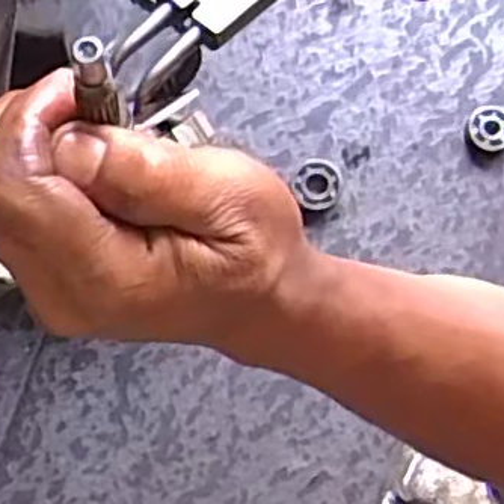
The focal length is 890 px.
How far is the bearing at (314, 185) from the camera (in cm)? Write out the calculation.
Endpoints: (317, 158), (317, 213)
Actual span ≈ 4.2 cm
Apparent span = 213 − 158 = 55 px
Depth = focal length × actual span / apparent span = 890 × 4.2 / 55 = 68.0 cm
